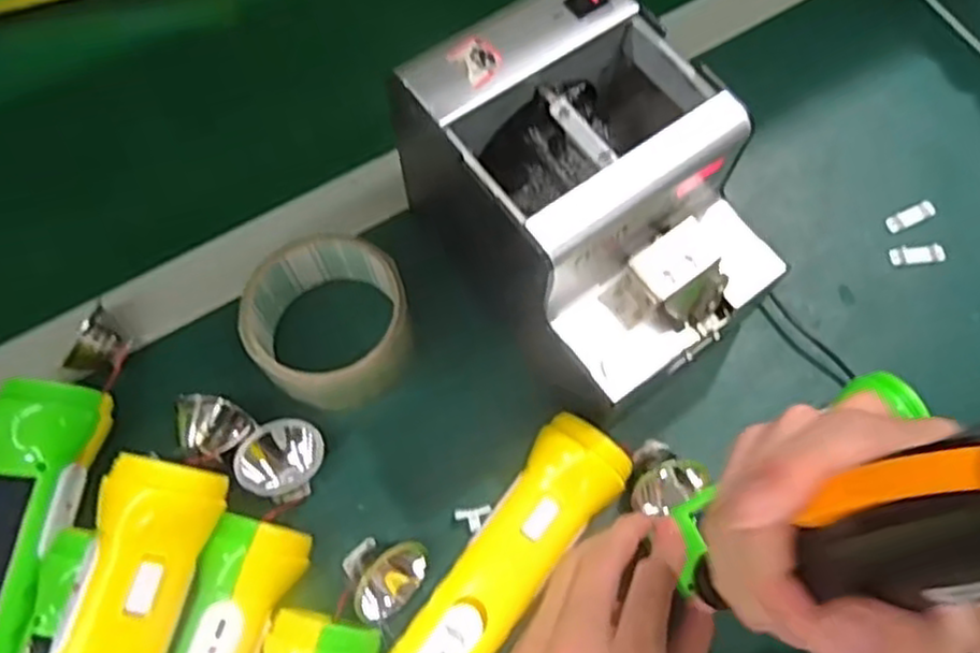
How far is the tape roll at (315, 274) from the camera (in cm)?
42.8
